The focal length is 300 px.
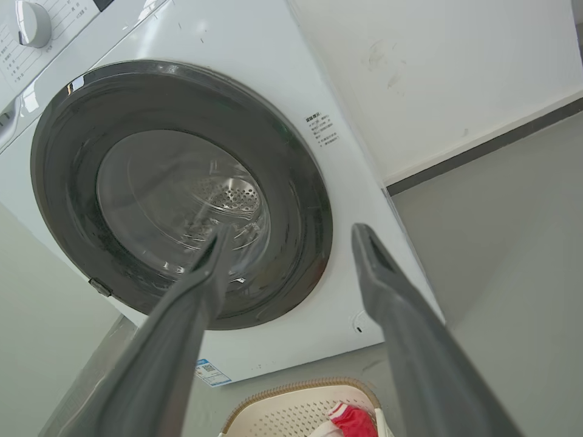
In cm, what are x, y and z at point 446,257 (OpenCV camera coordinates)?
(40.2, 10.0, 78.3)

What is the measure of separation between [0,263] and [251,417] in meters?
1.132

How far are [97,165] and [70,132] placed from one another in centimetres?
7.0

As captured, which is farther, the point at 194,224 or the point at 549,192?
the point at 549,192

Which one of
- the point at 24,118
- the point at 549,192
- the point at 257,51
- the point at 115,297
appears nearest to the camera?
the point at 257,51

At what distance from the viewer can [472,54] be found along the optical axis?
856 millimetres

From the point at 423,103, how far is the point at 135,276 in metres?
0.936

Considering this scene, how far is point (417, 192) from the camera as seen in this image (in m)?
1.063

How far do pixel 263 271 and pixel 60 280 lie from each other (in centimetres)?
116.6

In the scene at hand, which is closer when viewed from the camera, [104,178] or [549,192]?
[104,178]

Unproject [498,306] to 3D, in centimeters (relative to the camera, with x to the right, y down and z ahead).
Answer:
(42.5, 18.1, 61.1)

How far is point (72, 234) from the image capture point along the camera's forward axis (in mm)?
523

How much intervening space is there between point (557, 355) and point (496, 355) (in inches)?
3.60

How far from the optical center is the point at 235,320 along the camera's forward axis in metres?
0.589

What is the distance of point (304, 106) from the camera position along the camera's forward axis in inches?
15.65

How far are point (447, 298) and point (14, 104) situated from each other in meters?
0.898

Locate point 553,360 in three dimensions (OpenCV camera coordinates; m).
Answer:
(0.441, 0.239, 0.491)

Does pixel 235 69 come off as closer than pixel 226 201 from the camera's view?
Yes

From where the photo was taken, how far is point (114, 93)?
0.377 metres

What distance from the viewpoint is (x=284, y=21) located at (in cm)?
34.8

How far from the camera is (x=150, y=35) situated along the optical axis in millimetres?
370

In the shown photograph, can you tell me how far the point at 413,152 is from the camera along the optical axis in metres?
1.020

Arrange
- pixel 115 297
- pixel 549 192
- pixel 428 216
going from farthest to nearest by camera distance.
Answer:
1. pixel 428 216
2. pixel 549 192
3. pixel 115 297
